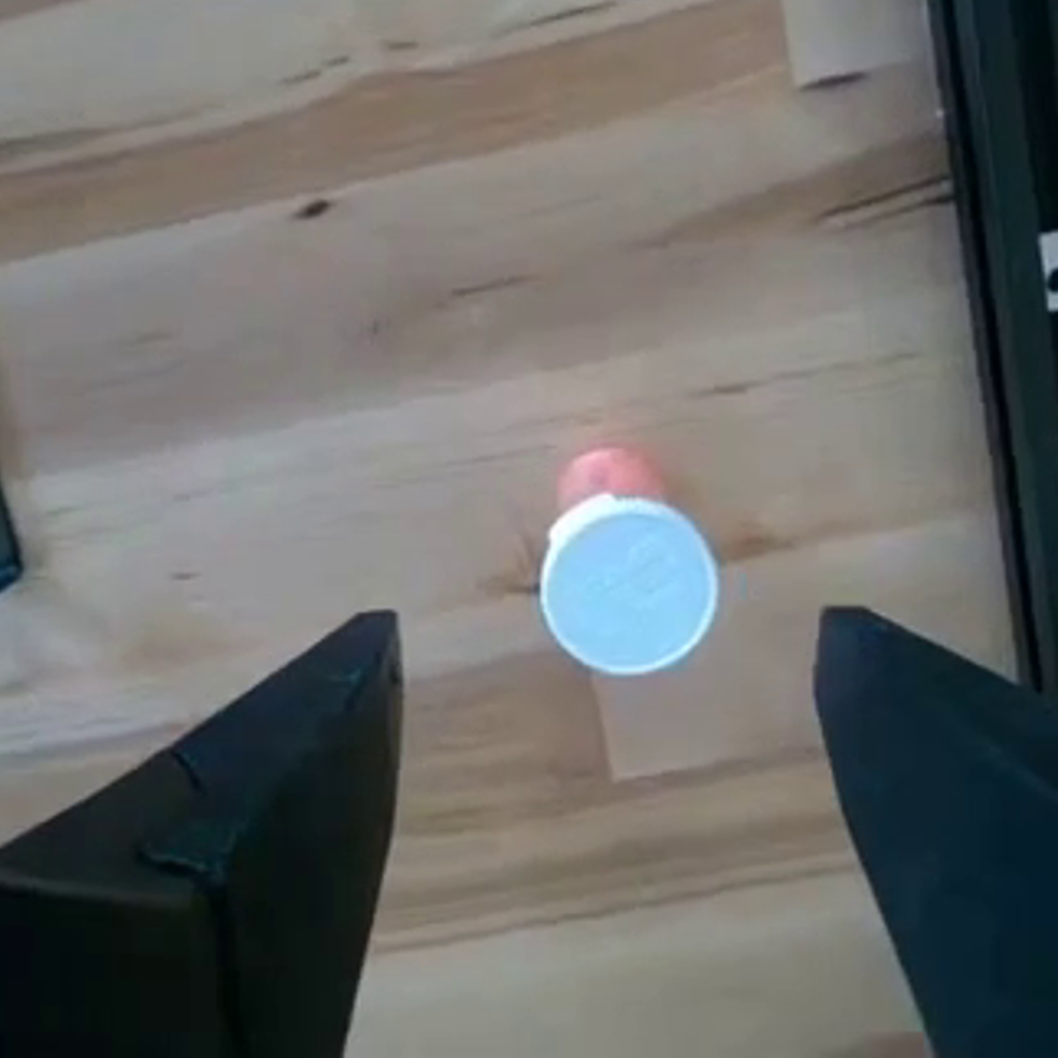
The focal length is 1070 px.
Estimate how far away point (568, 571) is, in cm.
15.9
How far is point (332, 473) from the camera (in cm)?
22.3
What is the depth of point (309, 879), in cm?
7.2
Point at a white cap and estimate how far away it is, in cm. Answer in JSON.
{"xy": [630, 561], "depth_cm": 15.9}
